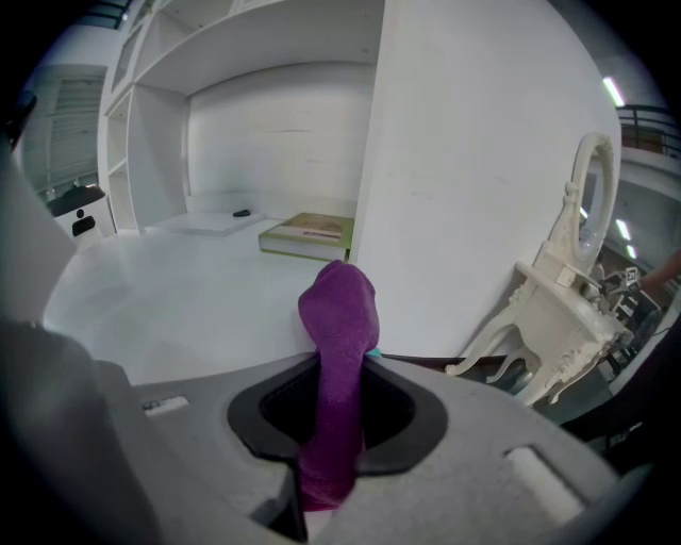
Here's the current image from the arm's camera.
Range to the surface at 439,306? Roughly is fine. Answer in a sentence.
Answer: I'd say 621 mm.
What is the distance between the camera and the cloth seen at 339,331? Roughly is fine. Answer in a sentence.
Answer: It's roughly 97 mm from the lens.
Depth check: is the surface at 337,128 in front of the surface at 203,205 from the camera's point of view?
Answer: yes
